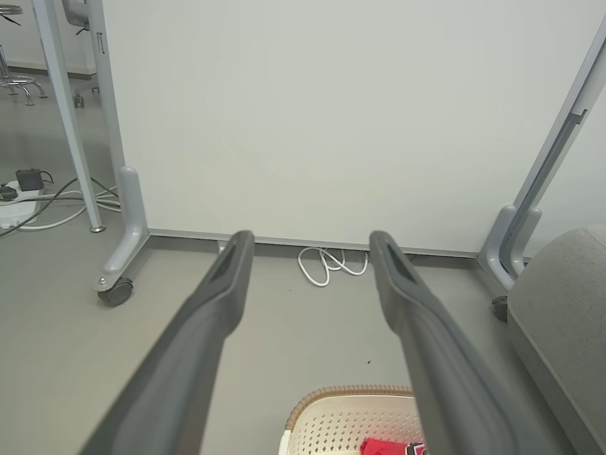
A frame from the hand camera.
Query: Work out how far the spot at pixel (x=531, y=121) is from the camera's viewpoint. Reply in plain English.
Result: The spot at pixel (x=531, y=121) has a depth from the camera of 65.5 cm.
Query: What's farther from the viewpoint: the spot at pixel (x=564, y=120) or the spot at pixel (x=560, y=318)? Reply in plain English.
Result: In this photo, of the spot at pixel (x=564, y=120) and the spot at pixel (x=560, y=318), the more distant one is the spot at pixel (x=564, y=120).
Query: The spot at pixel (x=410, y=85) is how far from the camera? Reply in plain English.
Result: The spot at pixel (x=410, y=85) lies at roughly 61.5 cm from the camera.
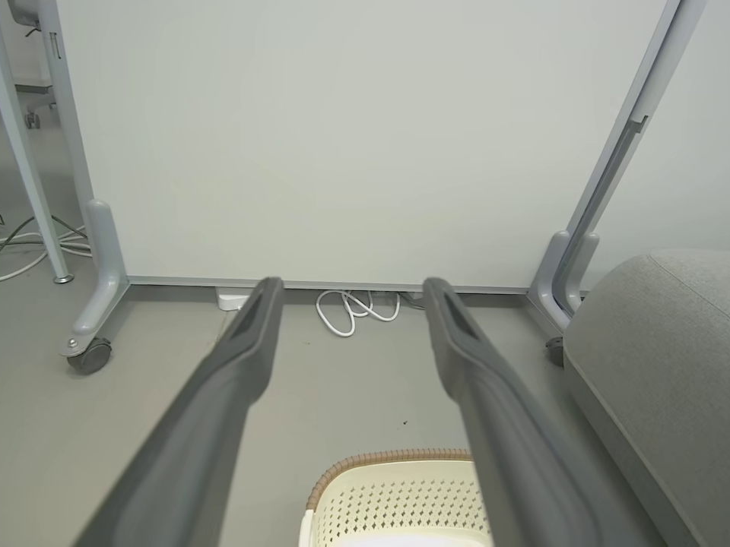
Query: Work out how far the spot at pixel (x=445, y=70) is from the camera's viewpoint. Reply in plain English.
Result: The spot at pixel (x=445, y=70) has a depth from the camera of 61.1 cm.
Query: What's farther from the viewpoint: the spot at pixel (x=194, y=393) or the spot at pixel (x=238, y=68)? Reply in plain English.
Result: In this photo, of the spot at pixel (x=194, y=393) and the spot at pixel (x=238, y=68), the more distant one is the spot at pixel (x=238, y=68).
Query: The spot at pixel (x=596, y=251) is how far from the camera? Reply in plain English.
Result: The spot at pixel (x=596, y=251) lies at roughly 88.5 cm from the camera.
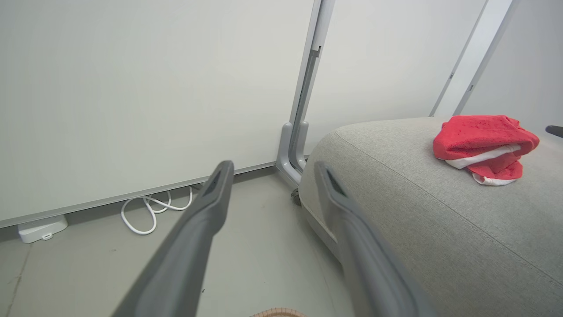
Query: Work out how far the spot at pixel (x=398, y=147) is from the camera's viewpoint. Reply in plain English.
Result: The spot at pixel (x=398, y=147) has a depth from the camera of 44.5 cm.
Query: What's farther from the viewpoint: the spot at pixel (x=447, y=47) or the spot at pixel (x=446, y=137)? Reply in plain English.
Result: In this photo, of the spot at pixel (x=447, y=47) and the spot at pixel (x=446, y=137), the more distant one is the spot at pixel (x=447, y=47).
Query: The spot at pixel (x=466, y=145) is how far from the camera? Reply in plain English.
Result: The spot at pixel (x=466, y=145) lies at roughly 36.6 cm from the camera.
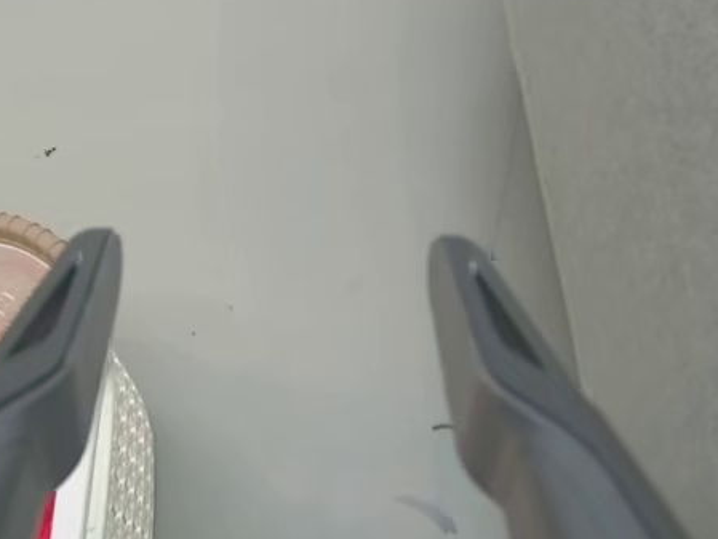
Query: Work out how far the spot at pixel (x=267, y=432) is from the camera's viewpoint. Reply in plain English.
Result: The spot at pixel (x=267, y=432) has a depth from the camera of 41.6 cm.
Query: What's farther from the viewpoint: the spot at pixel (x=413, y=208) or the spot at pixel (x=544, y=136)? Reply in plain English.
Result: In this photo, of the spot at pixel (x=413, y=208) and the spot at pixel (x=544, y=136), the more distant one is the spot at pixel (x=413, y=208).
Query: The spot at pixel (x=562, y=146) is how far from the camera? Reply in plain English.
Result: The spot at pixel (x=562, y=146) lies at roughly 29.1 cm from the camera.
